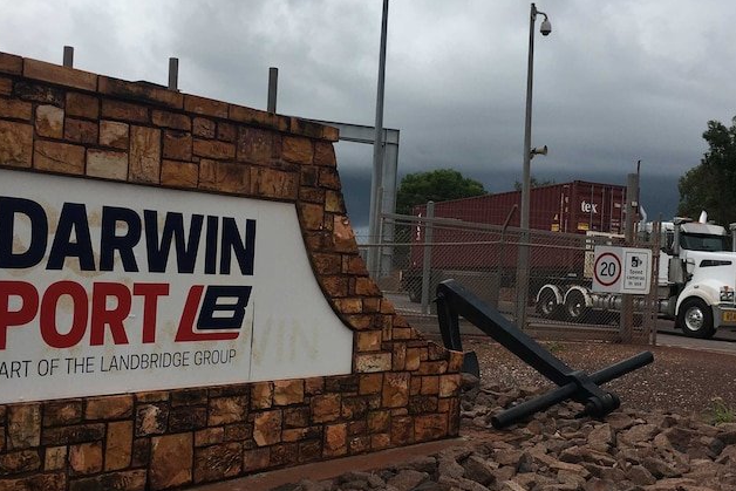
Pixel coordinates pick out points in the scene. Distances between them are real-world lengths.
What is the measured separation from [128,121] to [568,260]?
17272 mm

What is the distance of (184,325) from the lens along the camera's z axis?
168 inches

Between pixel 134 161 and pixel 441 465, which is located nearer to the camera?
pixel 134 161

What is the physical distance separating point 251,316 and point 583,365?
714 cm

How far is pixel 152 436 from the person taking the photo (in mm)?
4027

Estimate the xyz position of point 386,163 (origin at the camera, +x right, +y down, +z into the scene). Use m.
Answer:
(0.47, -2.15, 23.05)

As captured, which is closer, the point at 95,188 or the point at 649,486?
the point at 95,188

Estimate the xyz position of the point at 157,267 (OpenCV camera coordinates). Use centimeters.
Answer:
(-99, 10, 414)

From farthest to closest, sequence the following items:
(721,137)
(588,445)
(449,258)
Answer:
(721,137), (449,258), (588,445)

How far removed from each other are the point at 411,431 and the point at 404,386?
0.94ft

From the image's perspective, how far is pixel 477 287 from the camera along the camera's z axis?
14.9 m

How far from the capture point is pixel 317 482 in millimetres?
4576

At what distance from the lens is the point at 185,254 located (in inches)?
167

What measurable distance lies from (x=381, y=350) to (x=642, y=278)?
9.61 metres

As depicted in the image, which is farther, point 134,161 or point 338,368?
point 338,368

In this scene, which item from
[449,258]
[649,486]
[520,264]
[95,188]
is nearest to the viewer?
[95,188]

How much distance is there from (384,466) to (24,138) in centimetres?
267

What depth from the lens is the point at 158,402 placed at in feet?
13.3

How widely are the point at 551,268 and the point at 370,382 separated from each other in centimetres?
1612

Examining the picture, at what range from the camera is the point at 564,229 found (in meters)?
21.7

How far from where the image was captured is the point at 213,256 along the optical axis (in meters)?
4.38

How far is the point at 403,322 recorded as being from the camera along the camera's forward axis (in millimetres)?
5324

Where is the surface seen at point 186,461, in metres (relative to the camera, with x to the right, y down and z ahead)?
(-0.85, 1.01, 4.14)
